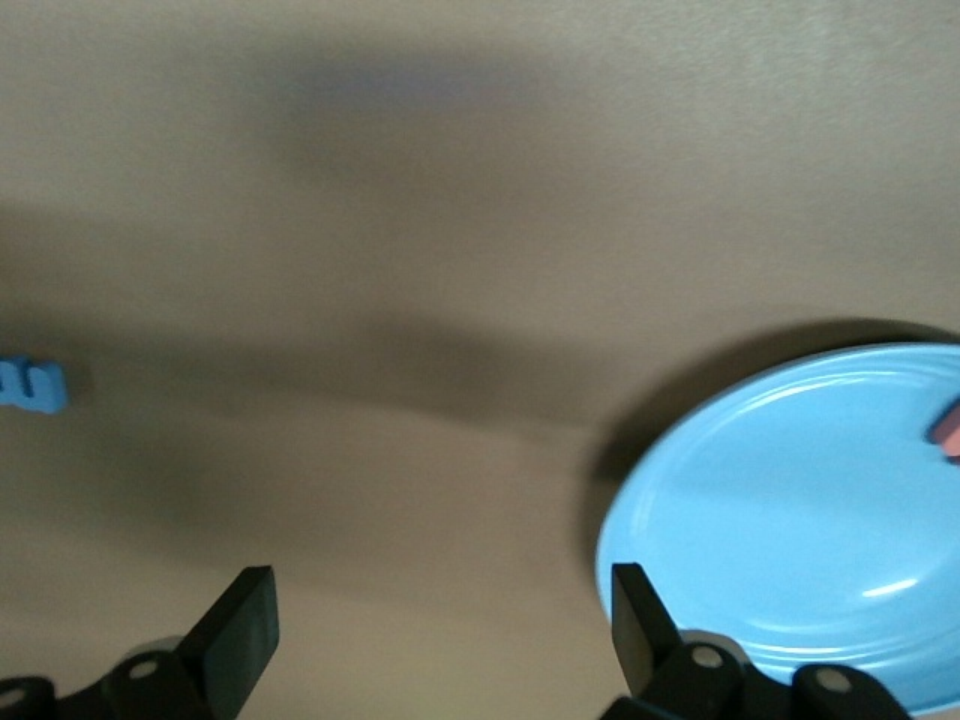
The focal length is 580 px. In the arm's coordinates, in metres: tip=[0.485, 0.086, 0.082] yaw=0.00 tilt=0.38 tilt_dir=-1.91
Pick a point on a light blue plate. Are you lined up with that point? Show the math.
Light blue plate: pixel (788, 521)
Going straight down, the gripper lands at: (481, 412)
Error right in the picture ≈ 0.131 m
Error up in the picture ≈ -0.044 m
Picture right, in the arm's axes = (cos(yaw), sin(yaw)) = (cos(0.00), sin(0.00)) = (1.000, 0.000)
Picture up, in the arm's axes = (-sin(yaw), cos(yaw)) = (0.000, 1.000)
Move = error right × picture right + error up × picture up = 0.131 × (1.000, 0.000) + (-0.044) × (0.000, 1.000) = (0.131, -0.044) m
Goal = tip + move = (0.485, 0.086) + (0.131, -0.044) = (0.616, 0.042) m
Distance to move = √(0.131² + (-0.044)²) = 0.138 m
Lined up (within 0.02 m)? 0.138 ≥ 0.02, so no
